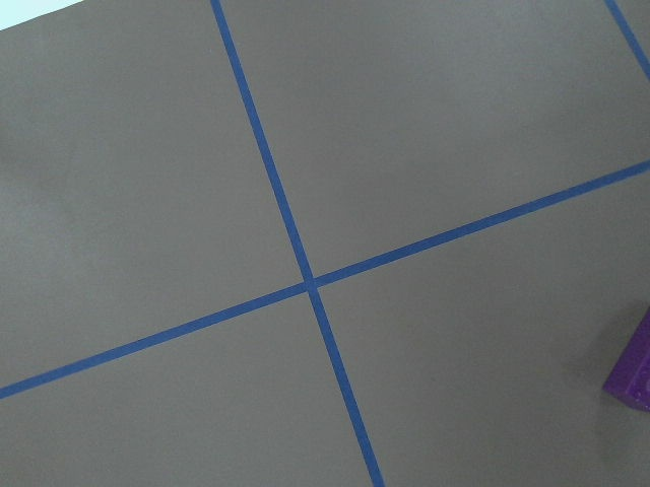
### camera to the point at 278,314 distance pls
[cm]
45.9 centimetres

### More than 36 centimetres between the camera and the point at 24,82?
Yes

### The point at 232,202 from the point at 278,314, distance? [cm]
12.4 centimetres

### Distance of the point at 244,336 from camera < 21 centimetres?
No

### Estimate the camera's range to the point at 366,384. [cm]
44.2 centimetres

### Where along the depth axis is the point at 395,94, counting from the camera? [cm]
49.6 centimetres

